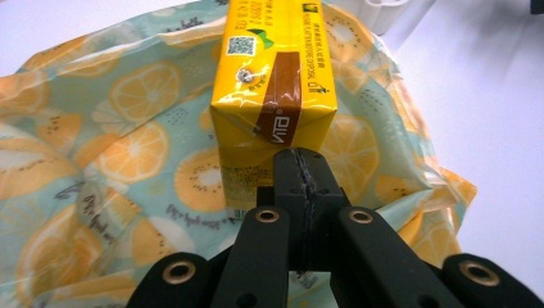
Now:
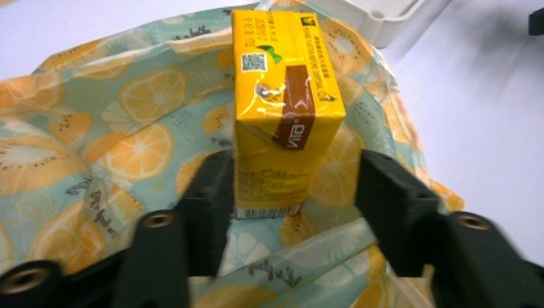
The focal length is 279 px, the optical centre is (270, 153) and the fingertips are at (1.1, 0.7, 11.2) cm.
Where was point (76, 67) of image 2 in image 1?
[61, 64]
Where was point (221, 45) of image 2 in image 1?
[215, 36]
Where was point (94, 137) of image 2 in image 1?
[85, 140]
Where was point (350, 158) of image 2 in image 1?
[360, 149]
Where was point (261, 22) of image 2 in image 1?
[257, 5]
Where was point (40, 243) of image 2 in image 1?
[29, 252]
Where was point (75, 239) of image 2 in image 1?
[68, 247]
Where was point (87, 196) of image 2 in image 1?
[80, 201]
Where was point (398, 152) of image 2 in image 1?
[406, 141]
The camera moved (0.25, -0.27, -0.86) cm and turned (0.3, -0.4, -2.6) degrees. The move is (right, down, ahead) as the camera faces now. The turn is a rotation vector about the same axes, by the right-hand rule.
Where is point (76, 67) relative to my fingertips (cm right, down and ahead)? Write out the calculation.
In image 1: (61, 64)
Lens distortion: small
Without the rotation = (61, 64) rotated by (-0.3, 0.4, 2.6) degrees = (69, 57)
Shift in y = 57 - 67 = -10 px
Pixels from centre = 57 - 153 = -96 px
Depth = (focal length * move down - pixels from centre * move ahead) / shift = (279 * (-0.27) - (-96) * (-0.86)) / (-10) = (-75.33 - 82.56) / (-10) = -157.89 / (-10) = 15.8 cm
Right of the camera ~ -11.2 cm
Down from the camera ~ -4.9 cm
From the fingertips = (right, down, depth) - fingertips = (-11.2, -4.9, 15.8) - (1.1, 0.7, 11.2) = (-12.3, -5.6, 4.6) cm
Between the fingers? no
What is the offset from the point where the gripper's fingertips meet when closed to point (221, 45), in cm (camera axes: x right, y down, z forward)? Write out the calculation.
In image 1: (215, 36)
Lens distortion: small
Without the rotation = (215, 36) rotated by (-0.3, 0.4, 2.6) degrees = (222, 36)
Shift in y = 36 - 45 = -9 px, too small to triangulate
Estimated depth ~ 17.2 cm
Right of the camera = (x - centre x) * depth / focal length = (221 - 270) * 17.2 / 279 = -3.0 cm
Down from the camera = (y - centre y) * depth / focal length = (45 - 153) * 17.2 / 279 = -6.7 cm
From the fingertips = (right, down, depth) - fingertips = (-3.0, -6.7, 17.2) - (1.1, 0.7, 11.2) = (-4.1, -7.4, 6.0) cm
Between the fingers? no
